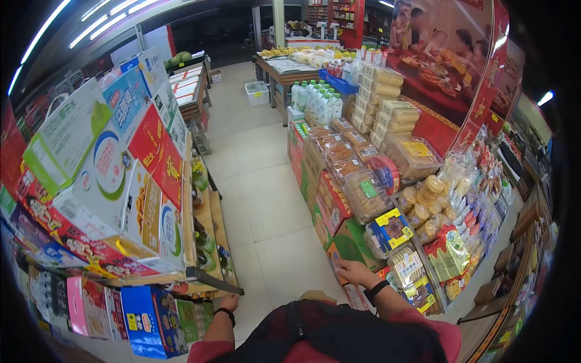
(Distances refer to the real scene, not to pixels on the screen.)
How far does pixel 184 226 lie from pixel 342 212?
780mm

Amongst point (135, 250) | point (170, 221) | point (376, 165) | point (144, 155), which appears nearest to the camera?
point (135, 250)

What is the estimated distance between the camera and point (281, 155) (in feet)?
6.273

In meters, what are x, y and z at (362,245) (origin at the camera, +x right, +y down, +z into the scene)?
(0.419, 0.340, 0.836)

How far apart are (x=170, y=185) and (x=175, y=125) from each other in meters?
0.386

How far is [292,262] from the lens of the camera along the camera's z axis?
1.363m

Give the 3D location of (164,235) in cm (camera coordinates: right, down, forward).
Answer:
(-39.4, 19.6, 52.6)

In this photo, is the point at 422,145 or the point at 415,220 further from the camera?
the point at 422,145

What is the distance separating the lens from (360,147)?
3.419 ft

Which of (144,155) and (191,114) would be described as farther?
(191,114)

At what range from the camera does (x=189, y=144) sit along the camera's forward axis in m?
1.067

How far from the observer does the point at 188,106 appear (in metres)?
1.549

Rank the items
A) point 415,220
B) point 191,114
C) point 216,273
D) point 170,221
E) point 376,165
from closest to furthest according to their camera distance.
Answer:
1. point 170,221
2. point 415,220
3. point 216,273
4. point 376,165
5. point 191,114

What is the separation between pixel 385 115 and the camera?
0.876 metres

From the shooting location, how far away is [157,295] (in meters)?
0.574

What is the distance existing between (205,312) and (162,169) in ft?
3.206

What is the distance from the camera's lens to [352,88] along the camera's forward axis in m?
1.148

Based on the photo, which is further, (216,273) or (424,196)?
(216,273)

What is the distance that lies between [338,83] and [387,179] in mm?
807

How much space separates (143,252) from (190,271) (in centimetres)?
23.4

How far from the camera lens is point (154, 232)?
0.472 metres

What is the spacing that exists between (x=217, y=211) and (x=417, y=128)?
161.1 cm

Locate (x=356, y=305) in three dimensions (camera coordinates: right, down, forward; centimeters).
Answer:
(53.7, 88.4, 99.4)
